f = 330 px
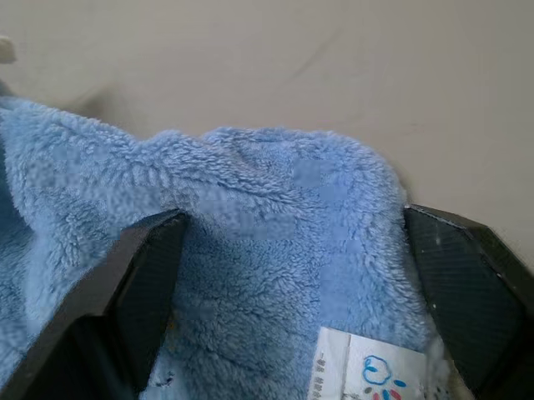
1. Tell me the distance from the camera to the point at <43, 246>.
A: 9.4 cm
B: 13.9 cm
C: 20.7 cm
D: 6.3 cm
A
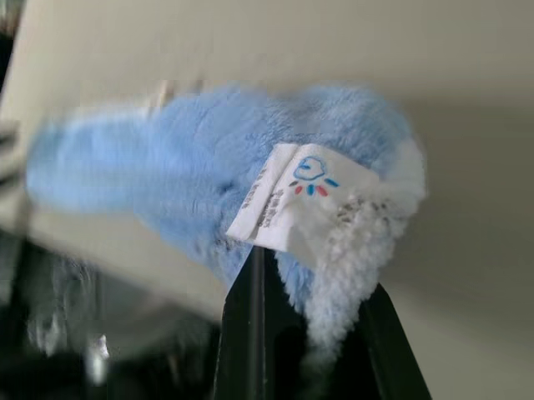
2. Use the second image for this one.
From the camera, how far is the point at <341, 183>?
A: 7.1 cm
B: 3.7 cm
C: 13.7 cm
A
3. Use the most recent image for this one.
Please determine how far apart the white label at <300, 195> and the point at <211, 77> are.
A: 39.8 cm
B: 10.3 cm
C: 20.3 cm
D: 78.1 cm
C
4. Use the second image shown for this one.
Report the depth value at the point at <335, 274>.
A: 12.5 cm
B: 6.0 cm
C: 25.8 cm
B
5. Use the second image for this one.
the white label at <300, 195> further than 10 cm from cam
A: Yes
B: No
B
